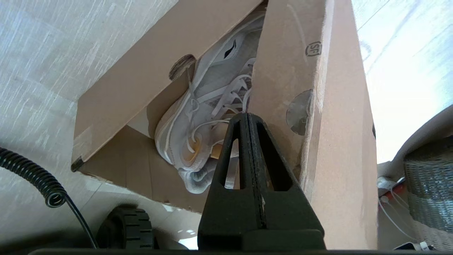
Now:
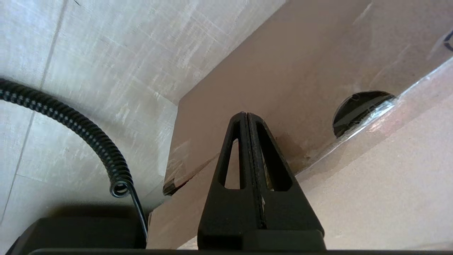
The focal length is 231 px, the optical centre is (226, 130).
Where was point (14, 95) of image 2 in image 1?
out of view
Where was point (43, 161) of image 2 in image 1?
out of view
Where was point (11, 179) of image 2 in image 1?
out of view
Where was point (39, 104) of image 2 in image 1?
out of view
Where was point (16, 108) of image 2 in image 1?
out of view
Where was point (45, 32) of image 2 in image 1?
out of view
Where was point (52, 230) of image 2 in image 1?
out of view
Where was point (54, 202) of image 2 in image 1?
out of view
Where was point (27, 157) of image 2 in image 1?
out of view
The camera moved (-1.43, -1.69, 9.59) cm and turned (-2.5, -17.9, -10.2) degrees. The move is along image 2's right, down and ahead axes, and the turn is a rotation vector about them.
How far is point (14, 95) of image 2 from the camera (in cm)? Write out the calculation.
In image 1: out of view, so can't triangulate
Depth by eye ≈ 24.4 cm
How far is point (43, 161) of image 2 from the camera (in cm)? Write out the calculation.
In image 1: out of view, so can't triangulate
Depth by eye ≈ 35.6 cm
